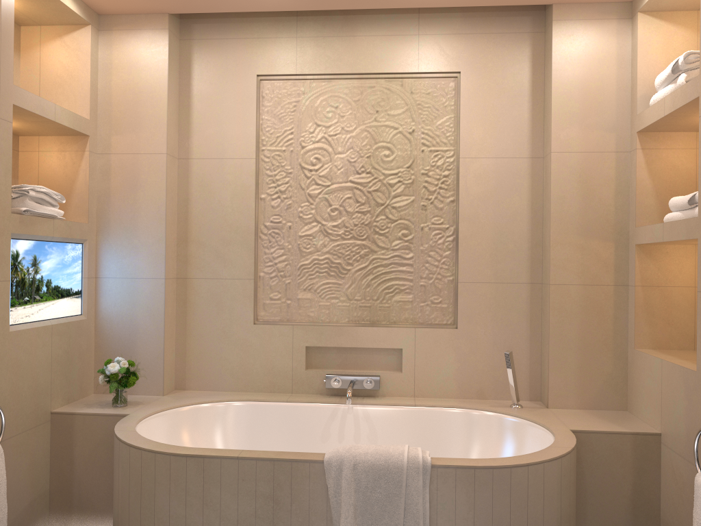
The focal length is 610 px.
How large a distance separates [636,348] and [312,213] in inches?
67.6

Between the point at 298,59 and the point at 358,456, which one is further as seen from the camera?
the point at 298,59

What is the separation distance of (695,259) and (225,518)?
2328 millimetres

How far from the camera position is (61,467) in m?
2.75

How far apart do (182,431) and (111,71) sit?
1858 mm

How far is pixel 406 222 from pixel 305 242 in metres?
0.55

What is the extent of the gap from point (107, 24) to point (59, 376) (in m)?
1.79

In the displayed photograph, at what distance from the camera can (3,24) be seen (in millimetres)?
2399

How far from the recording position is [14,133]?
3026 millimetres

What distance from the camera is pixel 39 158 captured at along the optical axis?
122 inches

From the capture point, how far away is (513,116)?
3.10m

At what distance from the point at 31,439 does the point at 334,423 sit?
135cm

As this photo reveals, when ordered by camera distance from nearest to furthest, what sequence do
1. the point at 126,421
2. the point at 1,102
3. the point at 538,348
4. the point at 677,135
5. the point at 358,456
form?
1. the point at 358,456
2. the point at 1,102
3. the point at 126,421
4. the point at 677,135
5. the point at 538,348

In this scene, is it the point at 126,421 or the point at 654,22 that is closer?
the point at 126,421

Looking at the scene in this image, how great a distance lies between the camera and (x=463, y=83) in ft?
10.3

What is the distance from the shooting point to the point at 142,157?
312 centimetres

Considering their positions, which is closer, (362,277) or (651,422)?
(651,422)

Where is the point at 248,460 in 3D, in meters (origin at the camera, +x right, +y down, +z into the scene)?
(-0.36, 0.70, 2.14)

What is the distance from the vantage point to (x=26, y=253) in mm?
2594

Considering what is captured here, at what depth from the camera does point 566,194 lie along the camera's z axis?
9.62ft

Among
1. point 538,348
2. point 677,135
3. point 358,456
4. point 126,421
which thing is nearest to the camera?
point 358,456

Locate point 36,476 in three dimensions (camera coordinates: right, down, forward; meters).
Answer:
(-1.37, 0.93, 2.66)

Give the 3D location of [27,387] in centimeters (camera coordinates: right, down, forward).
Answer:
(-137, 53, 258)
